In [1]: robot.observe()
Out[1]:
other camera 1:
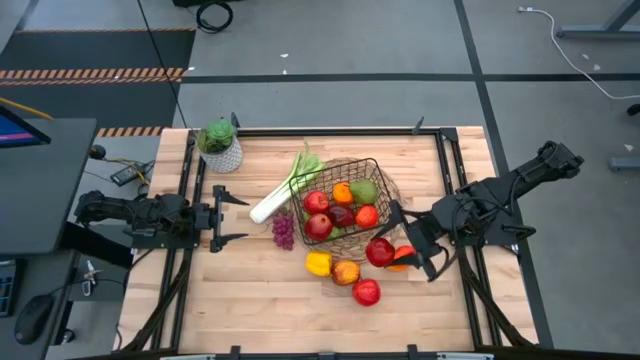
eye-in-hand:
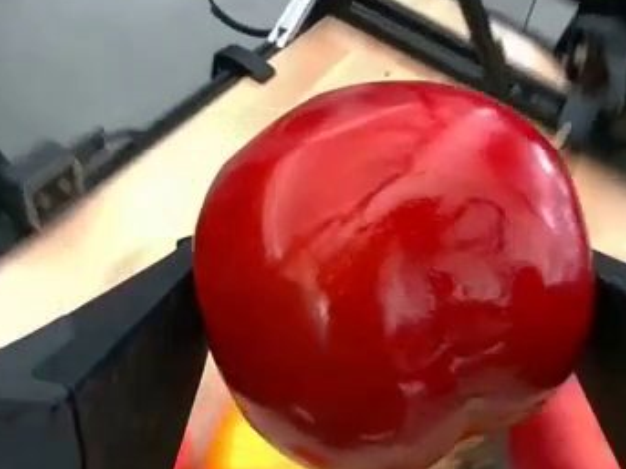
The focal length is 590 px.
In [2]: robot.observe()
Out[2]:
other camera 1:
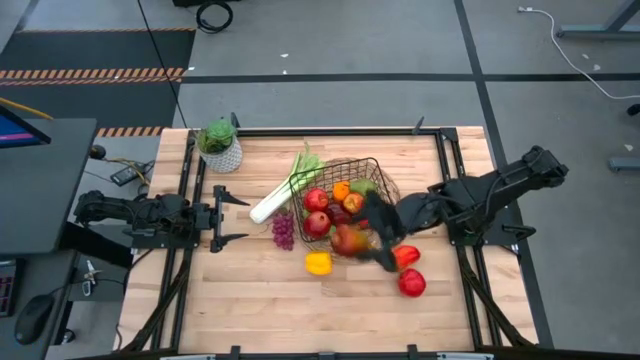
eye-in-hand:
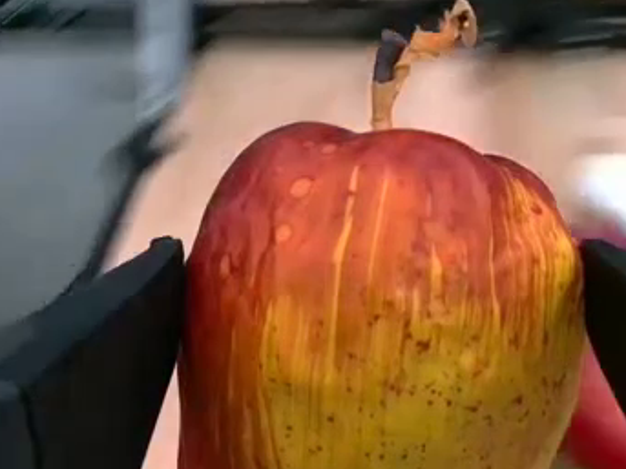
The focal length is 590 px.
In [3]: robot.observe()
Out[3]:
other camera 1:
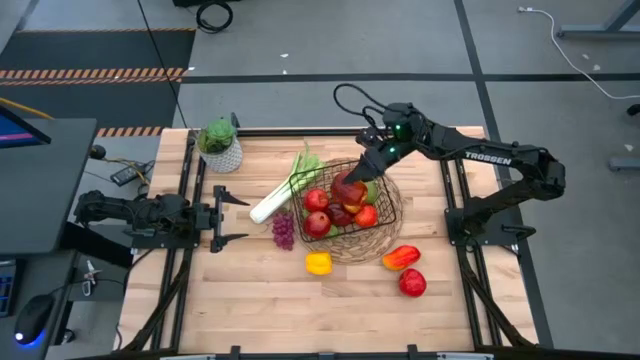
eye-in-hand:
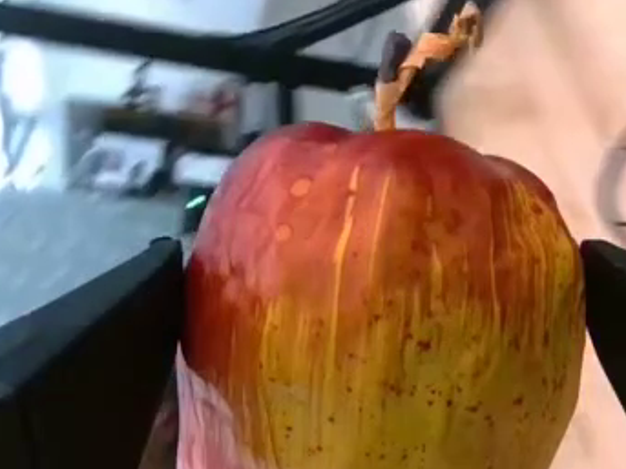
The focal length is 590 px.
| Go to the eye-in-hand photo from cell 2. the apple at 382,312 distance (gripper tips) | 2.8 centimetres. |
